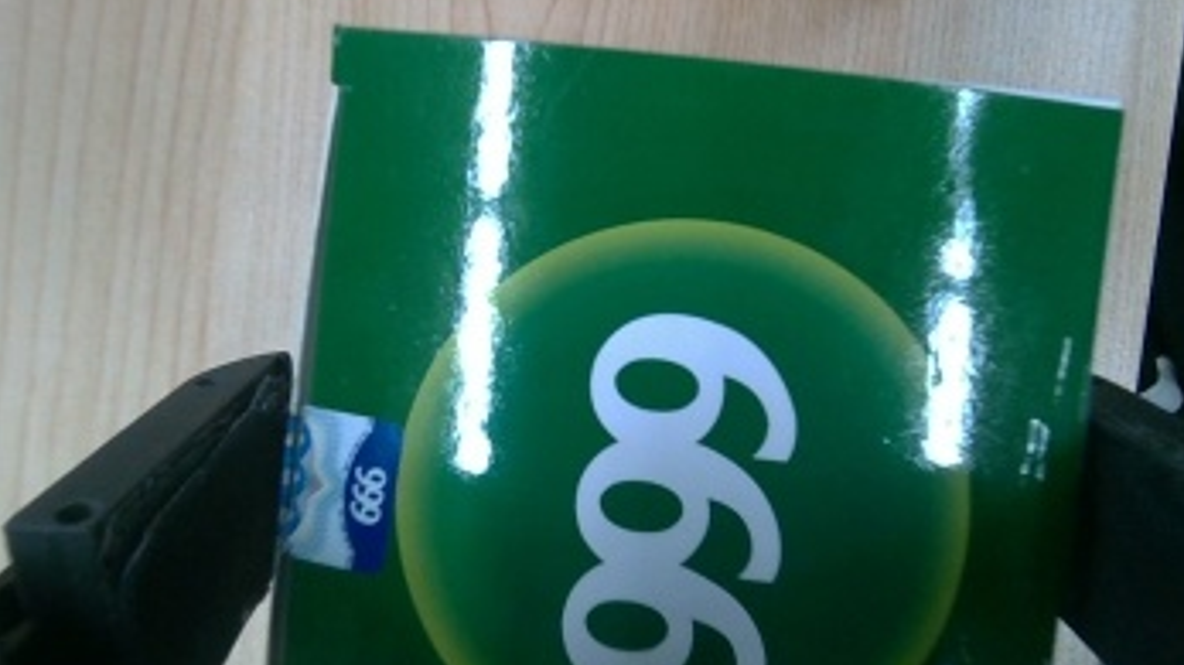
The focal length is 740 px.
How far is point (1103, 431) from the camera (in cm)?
6.8
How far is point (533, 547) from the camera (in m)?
0.070
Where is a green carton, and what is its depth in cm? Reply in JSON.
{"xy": [687, 274], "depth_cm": 7.0}
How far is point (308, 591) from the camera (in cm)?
6.6
